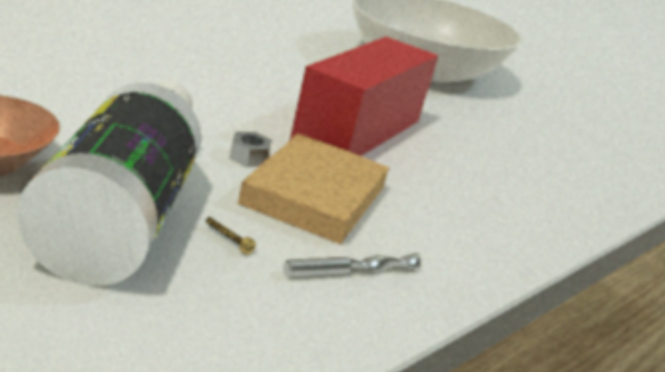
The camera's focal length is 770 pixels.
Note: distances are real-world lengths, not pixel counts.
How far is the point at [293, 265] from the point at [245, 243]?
2.9 cm

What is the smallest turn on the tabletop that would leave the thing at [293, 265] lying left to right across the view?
24 degrees

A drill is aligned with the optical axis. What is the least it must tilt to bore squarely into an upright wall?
27 degrees

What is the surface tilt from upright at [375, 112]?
0 degrees

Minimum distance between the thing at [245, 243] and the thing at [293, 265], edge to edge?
2.0 cm

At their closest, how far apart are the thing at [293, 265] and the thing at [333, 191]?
2.0 cm

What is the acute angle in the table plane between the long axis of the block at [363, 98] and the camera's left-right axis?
60 degrees

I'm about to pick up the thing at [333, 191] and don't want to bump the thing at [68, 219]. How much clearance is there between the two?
2.9 cm

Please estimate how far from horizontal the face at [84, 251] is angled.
90 degrees

